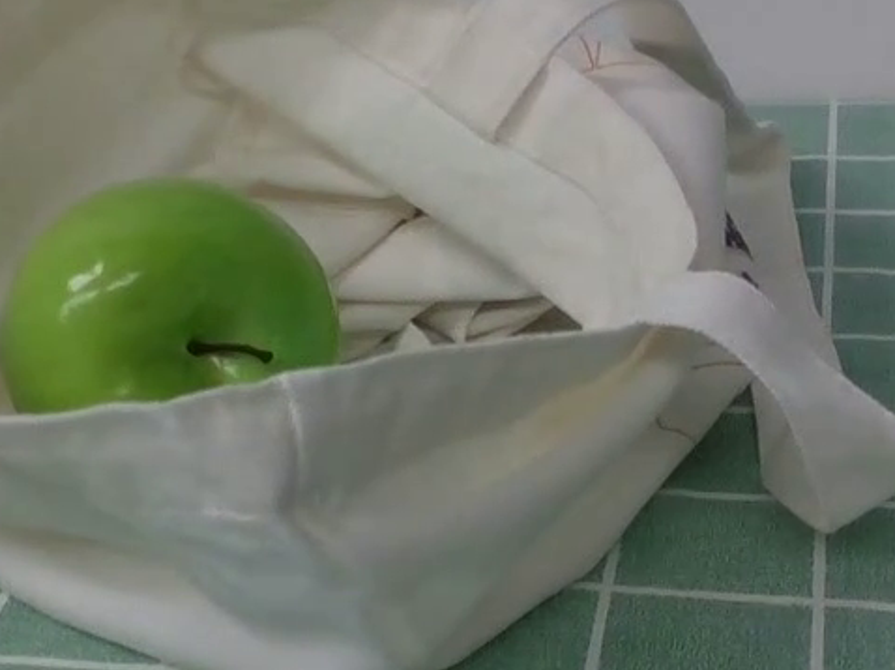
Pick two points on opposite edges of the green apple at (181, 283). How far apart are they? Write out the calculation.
True size ≈ 7.4 cm
Edges: (3, 323), (313, 255)
Size in the image = sqrt((313 - 3)^2 + (323 - 255)^2) = 317 px
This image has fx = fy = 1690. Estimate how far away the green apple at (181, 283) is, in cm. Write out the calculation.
Depth = focal length * true size / size in the image = 1690 * 7.4 / 317 = 39.5 cm
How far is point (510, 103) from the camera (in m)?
0.433
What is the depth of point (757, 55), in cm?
61.9
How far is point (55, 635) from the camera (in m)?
0.408
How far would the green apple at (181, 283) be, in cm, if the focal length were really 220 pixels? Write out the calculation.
Depth = focal length * true size / size in the image = 220 * 7.4 / 317 = 5.1 cm
